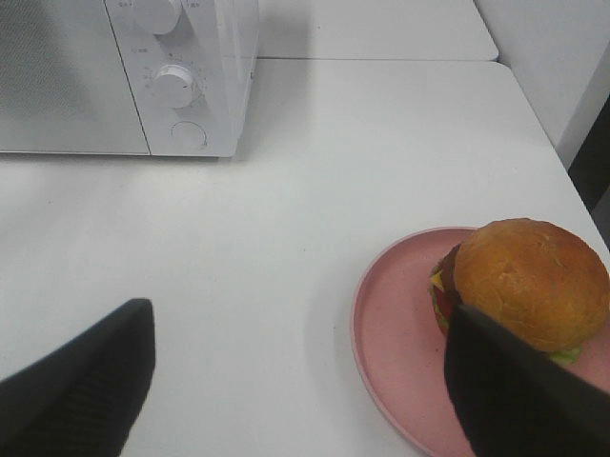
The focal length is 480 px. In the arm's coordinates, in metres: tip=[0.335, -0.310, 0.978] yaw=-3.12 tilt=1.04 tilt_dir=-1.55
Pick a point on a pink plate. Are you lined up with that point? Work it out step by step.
Pink plate: at (391, 353)
Where the gripper would land if lowered straight down: below the image
Gap right in the image ≈ 0.071 m
Gap up in the image ≈ 0.087 m
Image right, in the arm's axes = (cos(yaw), sin(yaw)) = (cos(-3.12), sin(-3.12)) = (-1.000, -0.022)
Image up, in the arm's axes = (-sin(yaw), cos(yaw)) = (0.022, -1.000)
Move = gap right × image right + gap up × image up = 0.071 × (-1.000, -0.022) + 0.087 × (0.022, -1.000) = (-0.069, -0.089) m
Goal = tip + move = (0.335, -0.310) + (-0.069, -0.089) = (0.266, -0.399) m
Distance to move = √((-0.069)² + (-0.089)²) = 0.113 m
Lined up (within 0.02 m)? 0.113 ≥ 0.02, so no
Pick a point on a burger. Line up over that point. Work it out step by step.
Burger: at (529, 287)
Where the gripper would land if lowered straight down: below the image
Gap right in the image ≈ 0.145 m
Gap up in the image ≈ 0.099 m
Image right, in the arm's axes = (cos(yaw), sin(yaw)) = (cos(-3.12), sin(-3.12)) = (-1.000, -0.022)
Image up, in the arm's axes = (-sin(yaw), cos(yaw)) = (0.022, -1.000)
Move = gap right × image right + gap up × image up = 0.145 × (-1.000, -0.022) + 0.099 × (0.022, -1.000) = (-0.143, -0.102) m
Goal = tip + move = (0.335, -0.310) + (-0.143, -0.102) = (0.192, -0.412) m
Distance to move = √((-0.143)² + (-0.102)²) = 0.176 m
Lined up before the move (within 0.02 m)? 0.176 ≥ 0.02, so no
